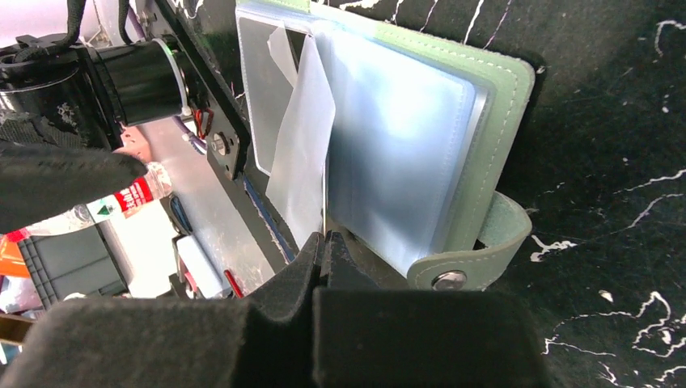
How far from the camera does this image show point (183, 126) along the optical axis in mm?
387

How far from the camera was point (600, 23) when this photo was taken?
0.260ft

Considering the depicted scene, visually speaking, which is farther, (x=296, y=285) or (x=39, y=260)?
(x=39, y=260)

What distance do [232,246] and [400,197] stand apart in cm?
33.6

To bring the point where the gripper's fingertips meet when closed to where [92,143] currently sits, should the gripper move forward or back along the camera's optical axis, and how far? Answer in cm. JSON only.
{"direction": "forward", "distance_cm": 9.9}

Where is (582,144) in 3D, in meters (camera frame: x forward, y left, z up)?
(0.092, -0.063, 0.014)

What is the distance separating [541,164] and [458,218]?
32 mm

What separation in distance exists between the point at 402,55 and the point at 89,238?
2318 mm

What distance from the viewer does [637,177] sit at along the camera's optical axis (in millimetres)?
85

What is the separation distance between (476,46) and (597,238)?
6.5 centimetres

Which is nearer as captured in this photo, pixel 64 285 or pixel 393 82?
pixel 393 82

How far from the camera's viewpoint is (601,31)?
80mm

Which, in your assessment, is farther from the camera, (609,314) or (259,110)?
(259,110)

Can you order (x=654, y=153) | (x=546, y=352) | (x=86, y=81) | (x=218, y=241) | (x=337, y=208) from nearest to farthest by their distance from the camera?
(x=654, y=153) < (x=546, y=352) < (x=337, y=208) < (x=86, y=81) < (x=218, y=241)

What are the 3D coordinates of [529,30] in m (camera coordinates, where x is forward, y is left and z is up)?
(0.091, -0.049, 0.044)

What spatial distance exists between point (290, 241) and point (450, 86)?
0.667 ft

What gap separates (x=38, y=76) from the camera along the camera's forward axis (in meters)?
0.219

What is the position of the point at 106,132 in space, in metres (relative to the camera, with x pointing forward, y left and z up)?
(0.260, 0.177, 0.049)

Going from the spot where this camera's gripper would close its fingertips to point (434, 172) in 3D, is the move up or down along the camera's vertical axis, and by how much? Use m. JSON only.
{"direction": "up", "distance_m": 0.026}

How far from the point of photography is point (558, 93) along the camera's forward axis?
3.59 inches

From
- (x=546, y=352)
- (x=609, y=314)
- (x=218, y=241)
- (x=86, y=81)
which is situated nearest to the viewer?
(x=609, y=314)

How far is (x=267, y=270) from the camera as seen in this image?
1.154 ft

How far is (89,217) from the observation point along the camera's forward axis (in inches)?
21.02

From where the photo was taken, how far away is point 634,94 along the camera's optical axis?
79 mm

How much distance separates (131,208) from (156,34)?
1.227 ft

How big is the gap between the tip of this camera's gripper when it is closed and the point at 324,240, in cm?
1.9

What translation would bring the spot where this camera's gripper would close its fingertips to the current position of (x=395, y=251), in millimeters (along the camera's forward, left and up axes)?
(7, -31, -7)
